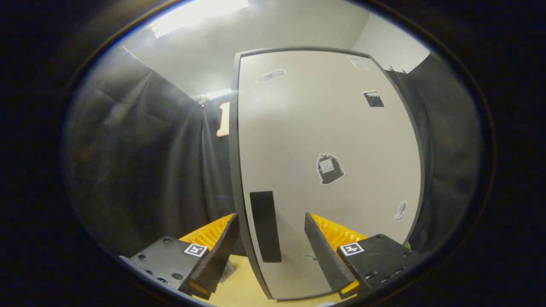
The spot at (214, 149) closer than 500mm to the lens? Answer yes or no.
no

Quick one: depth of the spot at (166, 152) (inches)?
Around 21.5in.

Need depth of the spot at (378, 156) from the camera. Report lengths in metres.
Somewhere near 0.173m.

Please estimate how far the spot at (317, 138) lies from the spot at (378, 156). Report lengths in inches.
That's roughly 4.1in.

